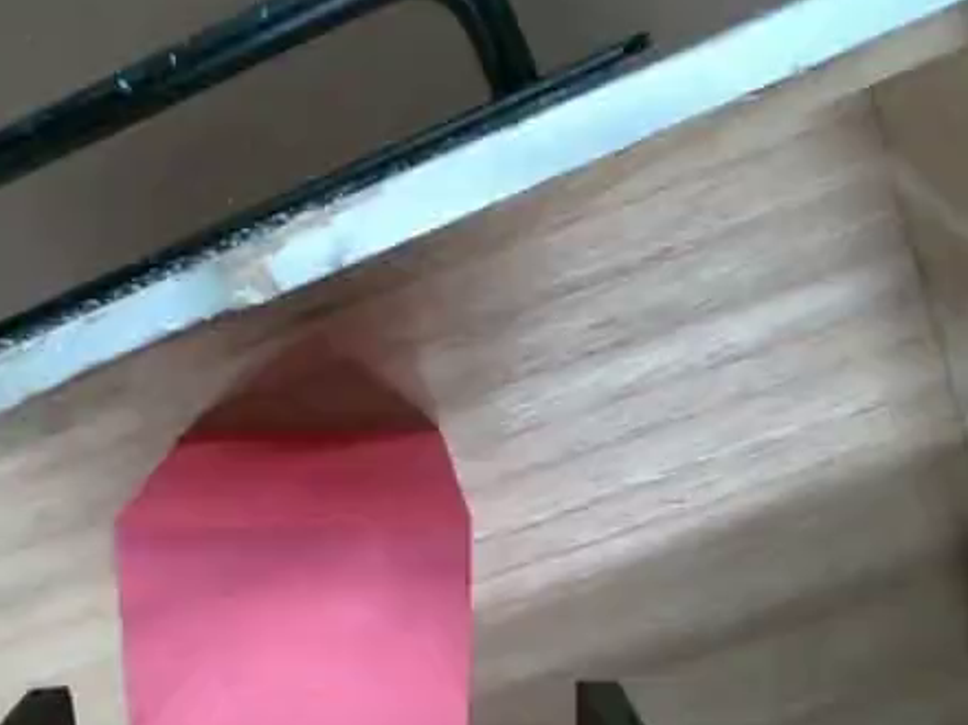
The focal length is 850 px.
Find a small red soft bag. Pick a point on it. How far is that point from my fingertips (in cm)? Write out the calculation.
Where the fingertips would meet: pixel (333, 688), depth ≈ 15.6 cm
Small red soft bag: pixel (299, 631), depth ≈ 14.0 cm
Ahead = object depth − fingertip depth = 14.0 − 15.6 = -1.6 cm
Right of the fingertips ≈ -0.5 cm
Down from the fingertips ≈ -1.5 cm
Straight-line distance = √(ahead² + right² + down²) = √((-1.6)² + (-0.5)² + (-1.5)²) = 2.2 cm
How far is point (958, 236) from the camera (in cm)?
17.2
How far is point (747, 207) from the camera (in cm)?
18.5
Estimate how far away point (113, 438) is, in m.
0.20
